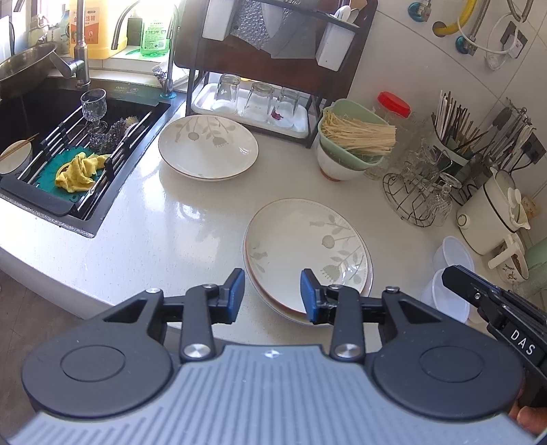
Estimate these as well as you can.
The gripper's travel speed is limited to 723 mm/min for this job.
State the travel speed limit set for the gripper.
723 mm/min

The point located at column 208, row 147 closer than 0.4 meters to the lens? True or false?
False.

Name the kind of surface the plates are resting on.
The plates are resting on a smooth, pale kitchen countertop.

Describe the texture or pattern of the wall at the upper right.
The wall is covered in pale tiles with a grid of thin lines.

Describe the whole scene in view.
A kitchen counter is seen from above, with white plates in the open middle area and a dark sink area with a yellow cloth on the left. Glasses, a green bowl or colander, utensils and white cups are arranged around the back and right side. Dark gripper parts with blue-tipped fingers show along the bottom edge.

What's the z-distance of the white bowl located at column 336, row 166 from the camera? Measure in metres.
0.460

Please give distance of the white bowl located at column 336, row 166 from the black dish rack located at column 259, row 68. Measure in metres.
0.281

